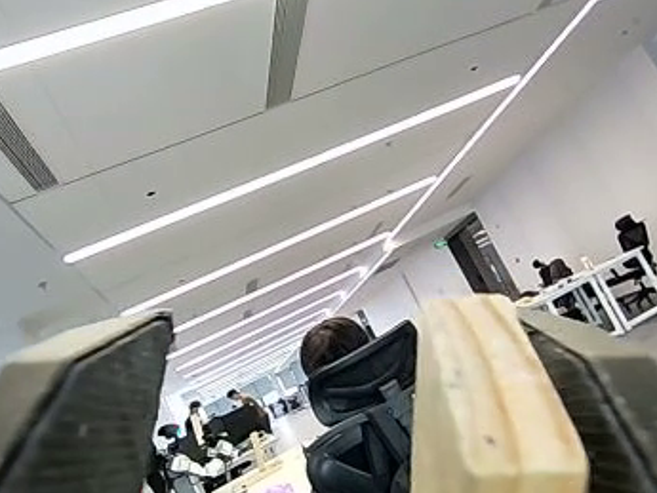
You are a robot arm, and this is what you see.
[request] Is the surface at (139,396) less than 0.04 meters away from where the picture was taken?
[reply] no
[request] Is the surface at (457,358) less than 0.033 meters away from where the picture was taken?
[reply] no
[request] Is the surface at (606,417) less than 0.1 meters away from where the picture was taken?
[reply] yes
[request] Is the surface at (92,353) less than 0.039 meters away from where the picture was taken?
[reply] no
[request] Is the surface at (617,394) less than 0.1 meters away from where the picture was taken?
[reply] yes
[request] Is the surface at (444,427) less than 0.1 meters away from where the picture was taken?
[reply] yes
